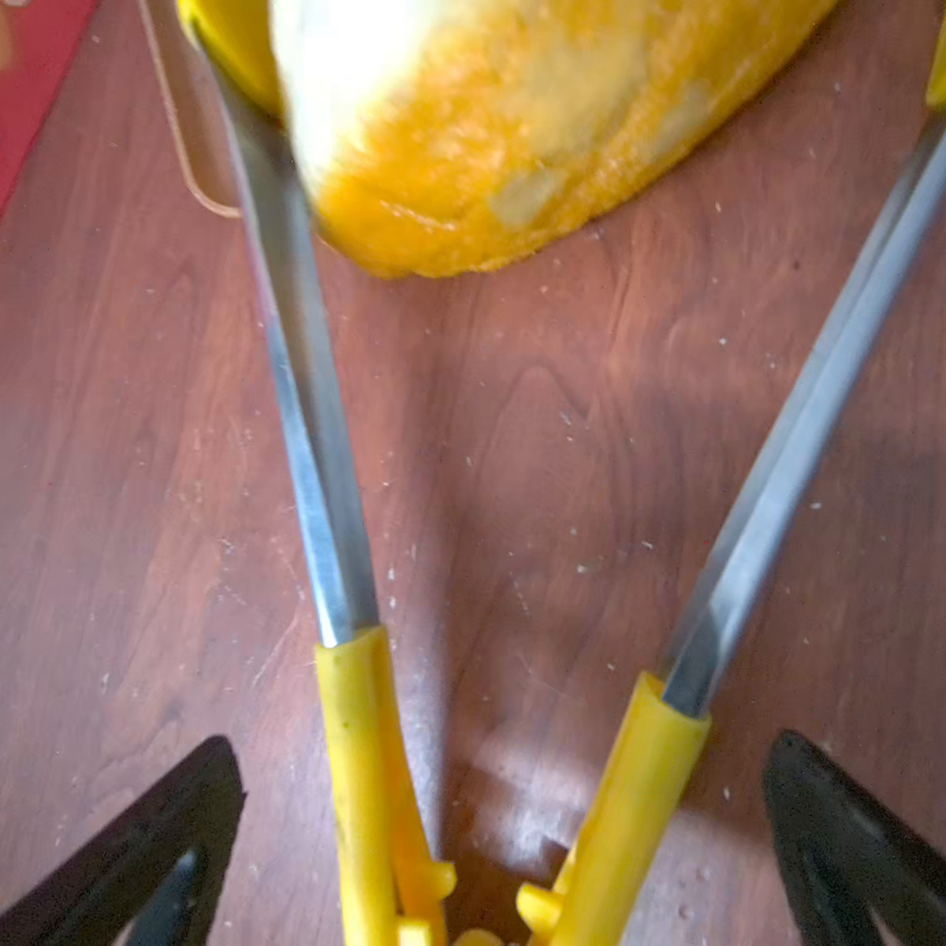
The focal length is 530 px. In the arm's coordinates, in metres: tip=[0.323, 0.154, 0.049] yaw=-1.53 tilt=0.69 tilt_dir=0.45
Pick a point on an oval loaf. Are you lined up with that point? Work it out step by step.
Oval loaf: pixel (511, 123)
Where the gripper would land if lowered straight down: (557, 713)
Gap right in the picture ≈ 0.003 m
Gap up in the picture ≈ 0.112 m
Picture right, in the arm's axes = (cos(yaw), sin(yaw)) = (cos(-1.53), sin(-1.53)) = (0.041, -0.999)
Picture up, in the arm's axes = (-sin(yaw), cos(yaw)) = (0.999, 0.041)
Move = gap right × picture right + gap up × picture up = 0.003 × (0.041, -0.999) + 0.112 × (0.999, 0.041) = (0.112, 0.002) m
Target = tip + move = (0.323, 0.154) + (0.112, 0.002) = (0.435, 0.156) m
Distance to move = √(0.112² + 0.002²) = 0.112 m
Lined up (within 0.02 m)? 0.112 ≥ 0.02, so no
